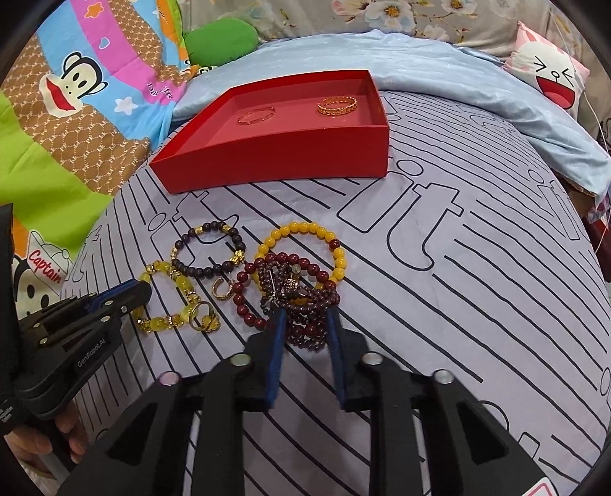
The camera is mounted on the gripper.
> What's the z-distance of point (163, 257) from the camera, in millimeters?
189 mm
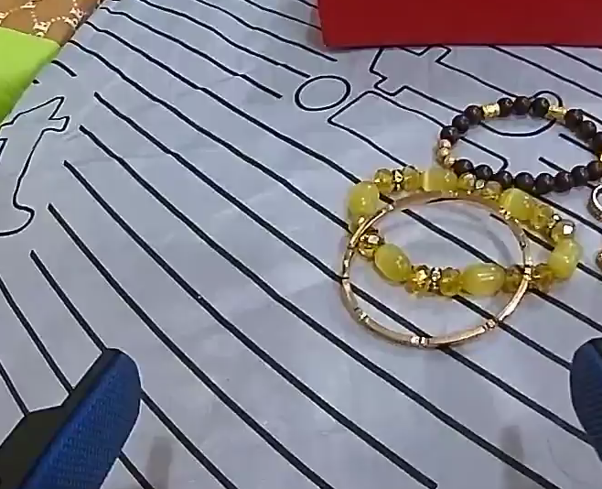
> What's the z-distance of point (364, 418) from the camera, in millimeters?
160 mm
